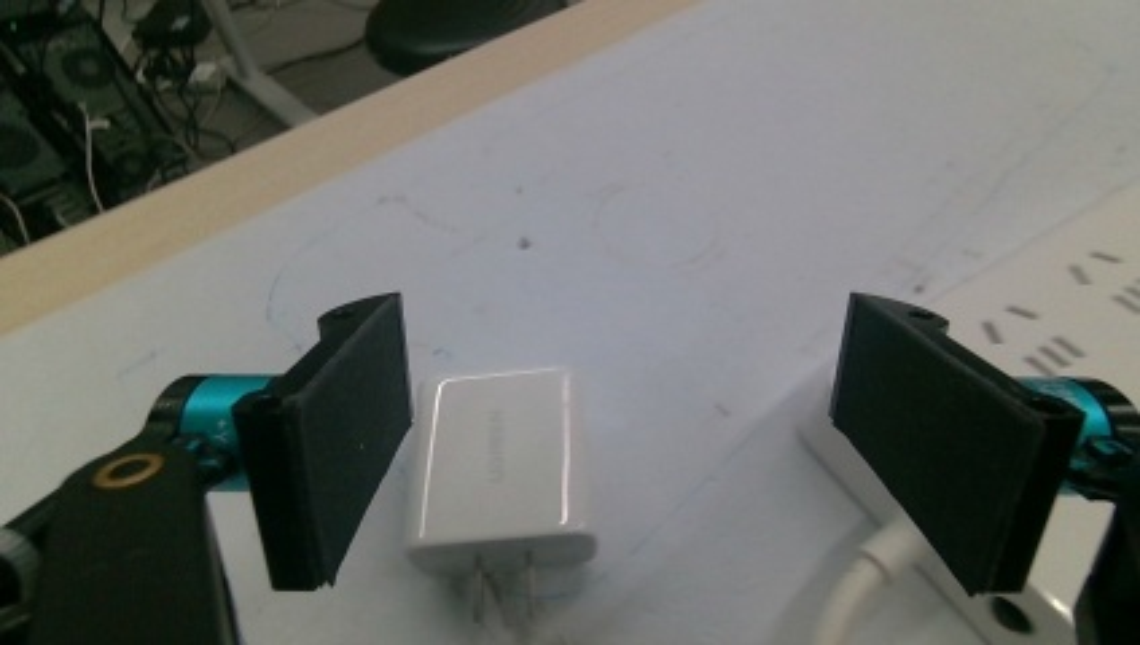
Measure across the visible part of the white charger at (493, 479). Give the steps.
Actual span ≈ 5.0 cm
Endpoints: (480, 378), (505, 570)
Span in pixels = √((505 − 480)² + (570 − 378)²) = 194 px
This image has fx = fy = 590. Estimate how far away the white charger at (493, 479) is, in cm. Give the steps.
Distance = focal length × actual span / span in pixels = 590 × 5.0 / 194 = 15.2 cm
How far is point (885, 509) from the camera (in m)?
0.16
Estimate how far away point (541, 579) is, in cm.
15.7
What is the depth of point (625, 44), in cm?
32.9
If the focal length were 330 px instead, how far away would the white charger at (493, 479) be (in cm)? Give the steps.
Distance = focal length × actual span / span in pixels = 330 × 5.0 / 194 = 8.5 cm
